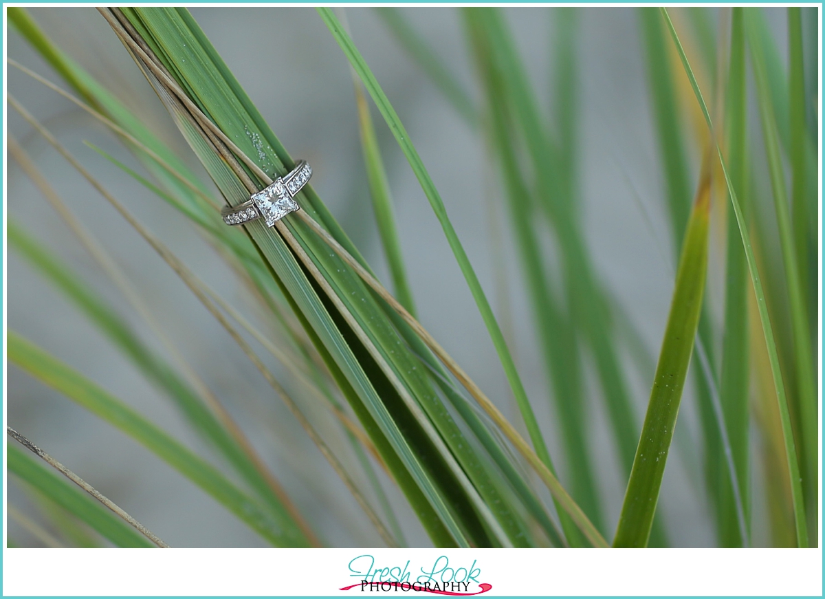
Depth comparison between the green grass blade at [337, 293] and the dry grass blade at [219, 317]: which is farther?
dry grass blade
